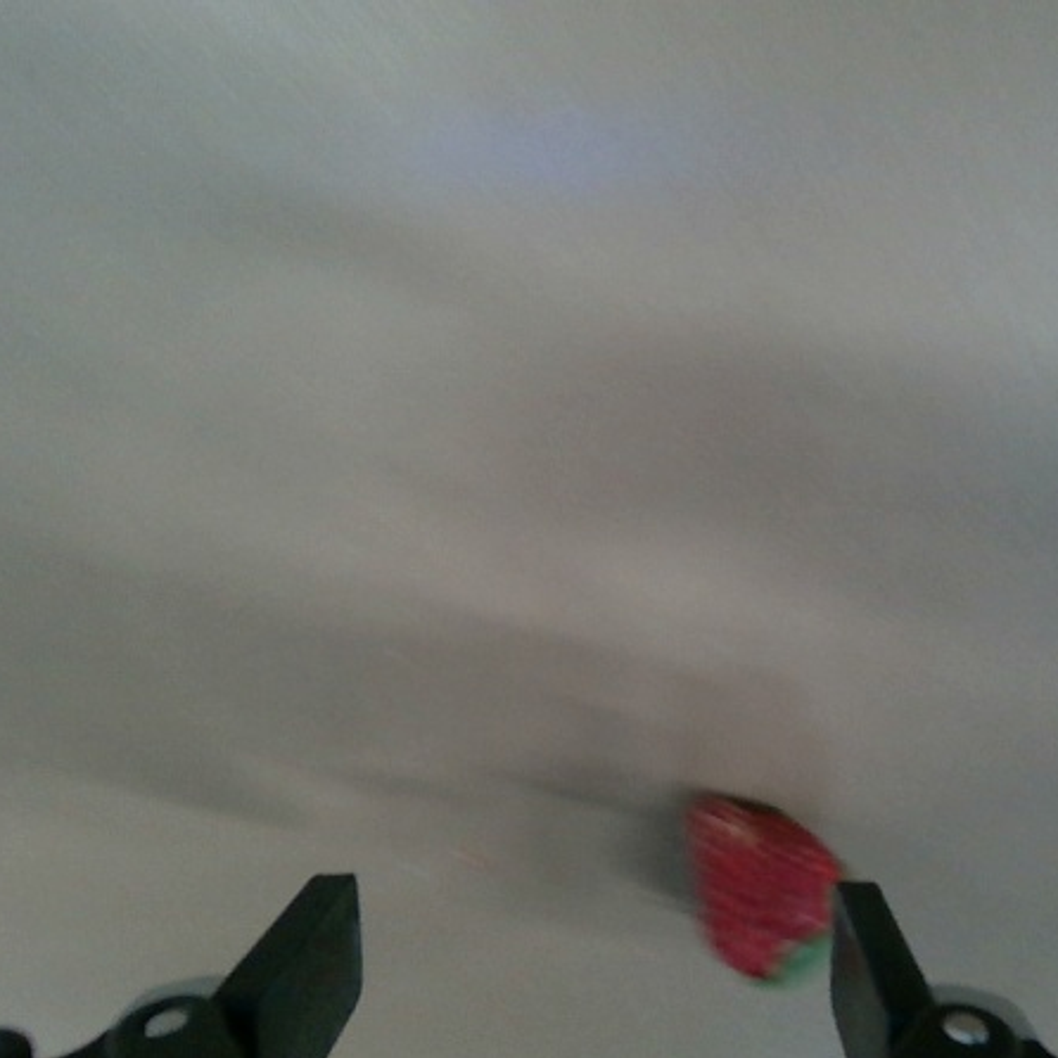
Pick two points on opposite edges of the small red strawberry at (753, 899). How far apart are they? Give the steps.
True size ~ 3.3 cm
Edge pixels: (742, 972), (769, 806)
Size in the image = sqrt((769 - 742)**2 + (972 - 806)**2) = 168 px
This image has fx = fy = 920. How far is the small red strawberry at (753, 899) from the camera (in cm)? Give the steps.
Distance = focal length * true size / size in the image = 920 * 3.3 / 168 = 18.1 cm
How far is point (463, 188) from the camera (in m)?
0.150
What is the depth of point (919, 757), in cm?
19.3
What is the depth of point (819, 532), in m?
0.174
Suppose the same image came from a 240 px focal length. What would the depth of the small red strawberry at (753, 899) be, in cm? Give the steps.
Distance = focal length * true size / size in the image = 240 * 3.3 / 168 = 4.7 cm
